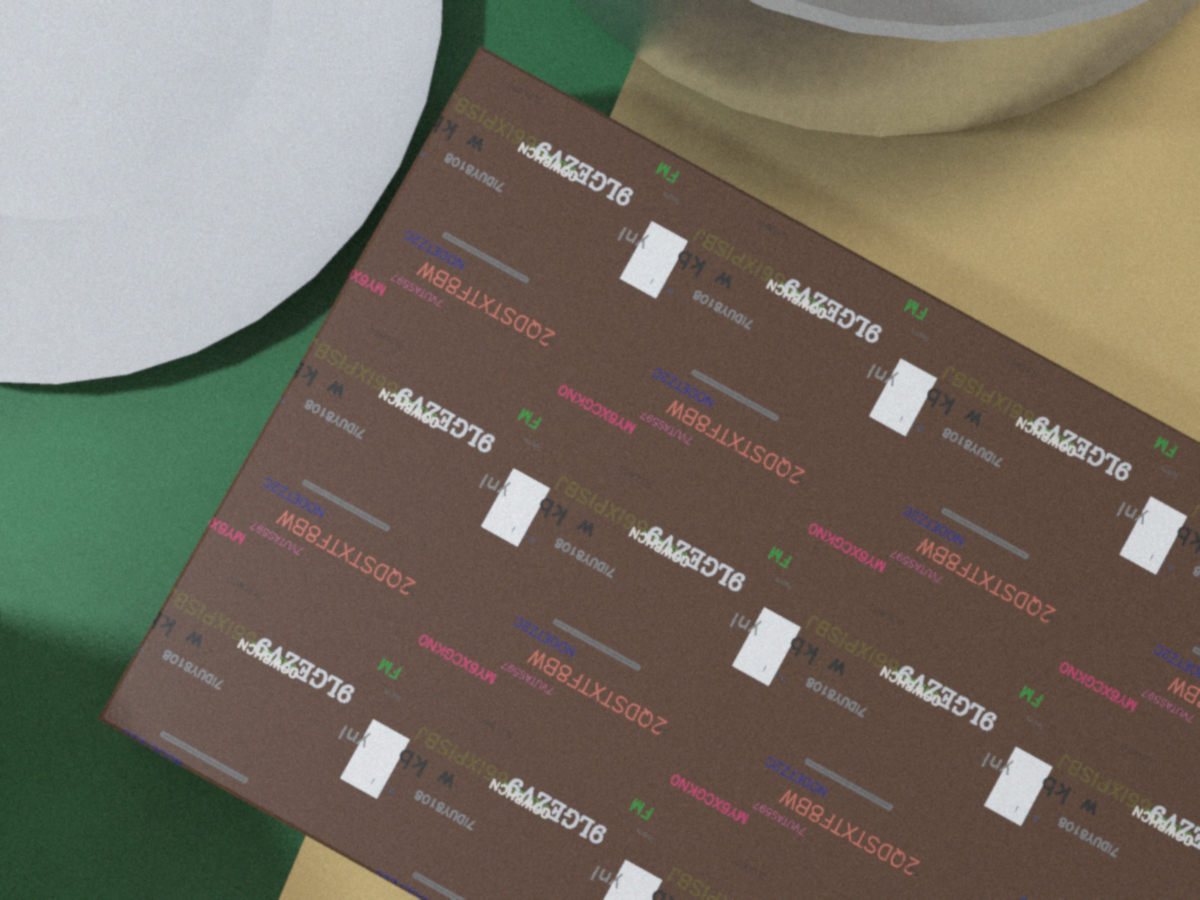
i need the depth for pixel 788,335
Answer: 29.0 inches
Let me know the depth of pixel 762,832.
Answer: 28.6 inches
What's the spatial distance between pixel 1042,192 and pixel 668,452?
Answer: 4.9 inches
